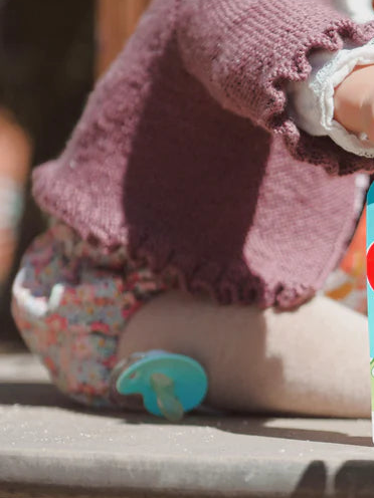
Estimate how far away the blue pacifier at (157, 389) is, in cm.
126.9
